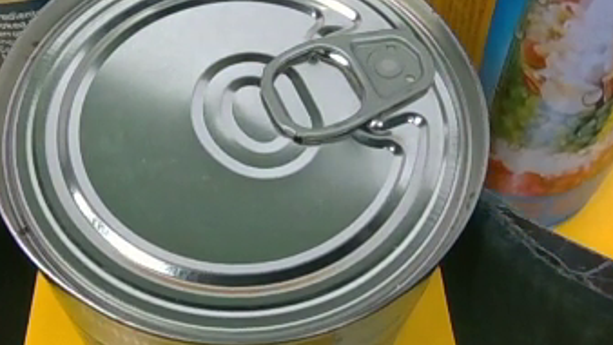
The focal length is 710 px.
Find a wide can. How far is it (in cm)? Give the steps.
Location: (238, 129)
Edges: (62, 300), (458, 46)
Apparent span = √((458 − 62)² + (300 − 46)²) = 470 px
Physical span ≈ 7.9 cm
Depth = focal length × physical span ÷ apparent span = 710 × 7.9 ÷ 470 = 11.9 cm
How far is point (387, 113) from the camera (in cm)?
12.1
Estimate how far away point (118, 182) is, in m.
0.114
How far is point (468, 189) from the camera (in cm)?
11.4
